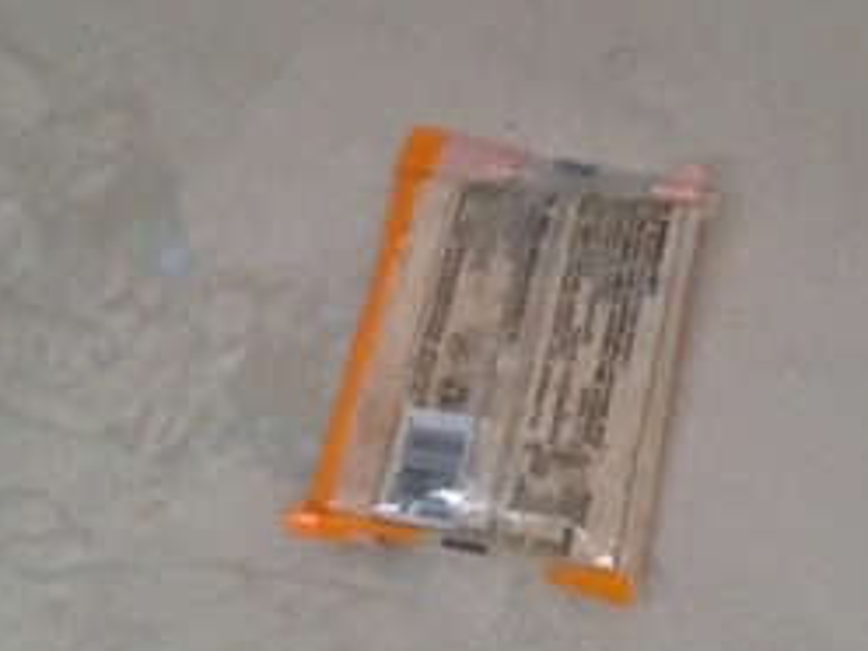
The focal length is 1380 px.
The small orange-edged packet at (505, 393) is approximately 72 mm in width.
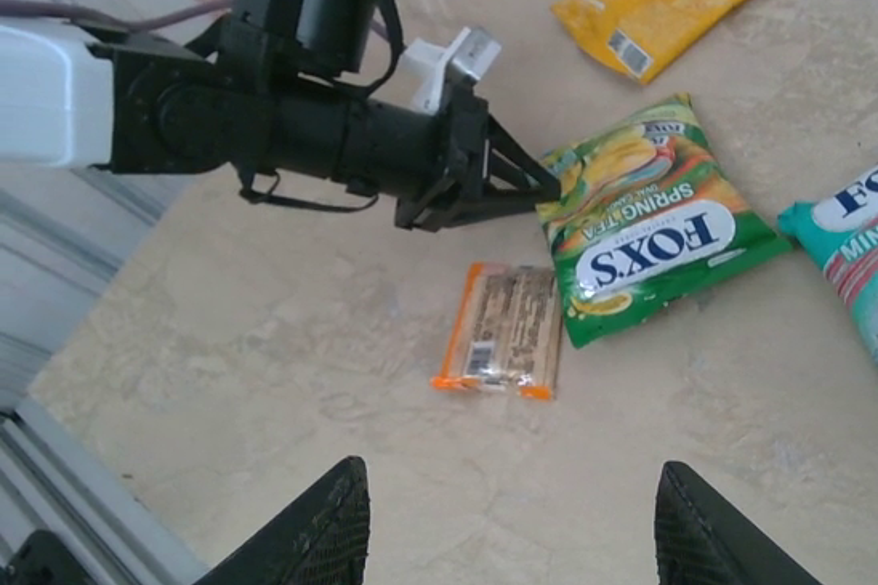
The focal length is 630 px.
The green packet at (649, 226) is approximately 120 mm in width.
